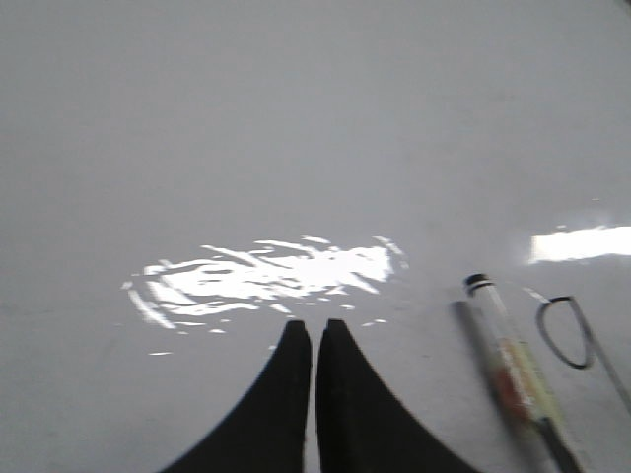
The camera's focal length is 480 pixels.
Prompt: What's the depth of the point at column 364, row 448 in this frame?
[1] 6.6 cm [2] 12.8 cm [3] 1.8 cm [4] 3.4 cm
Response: [1]

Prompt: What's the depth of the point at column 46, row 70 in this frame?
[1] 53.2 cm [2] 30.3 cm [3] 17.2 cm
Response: [2]

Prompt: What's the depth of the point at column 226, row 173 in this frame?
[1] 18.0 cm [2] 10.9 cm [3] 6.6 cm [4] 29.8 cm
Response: [4]

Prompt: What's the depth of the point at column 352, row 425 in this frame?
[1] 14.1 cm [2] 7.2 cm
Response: [2]

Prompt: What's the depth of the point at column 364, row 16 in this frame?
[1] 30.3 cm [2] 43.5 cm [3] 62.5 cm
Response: [2]

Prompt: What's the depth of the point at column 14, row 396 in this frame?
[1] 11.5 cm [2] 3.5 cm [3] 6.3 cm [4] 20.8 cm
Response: [4]

